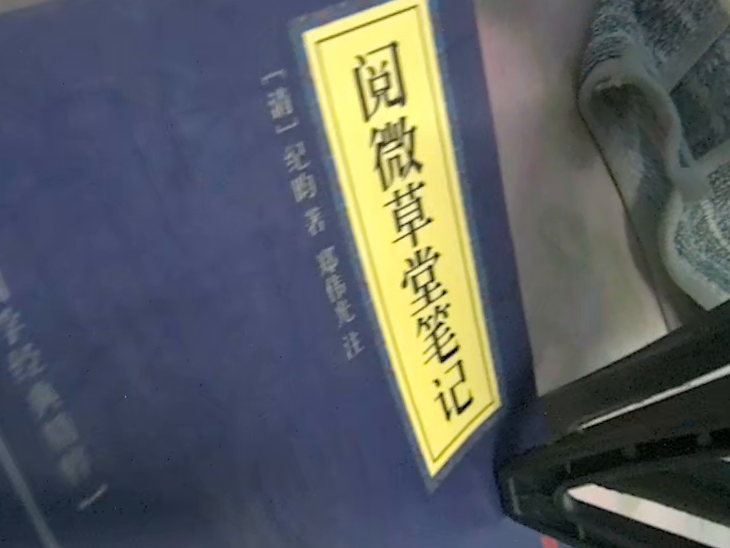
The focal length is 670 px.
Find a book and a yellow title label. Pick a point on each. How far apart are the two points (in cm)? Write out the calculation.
Book: pixel (141, 211), depth ~ 10.3 cm
Yellow title label: pixel (367, 52), depth ~ 13.4 cm
Difference in the image plane ~ 5.1 cm
Depth difference = 13.4 - 10.3 = 3.1 cm
Total distance = sqrt(difference in the image plane**2 + depth difference**2) = sqrt(5.1**2 + 3.1**2) = 6.0 cm
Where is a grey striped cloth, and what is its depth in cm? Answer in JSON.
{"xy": [681, 56], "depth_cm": 21.4}
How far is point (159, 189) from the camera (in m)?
0.106
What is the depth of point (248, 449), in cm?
11.6
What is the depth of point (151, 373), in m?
0.104
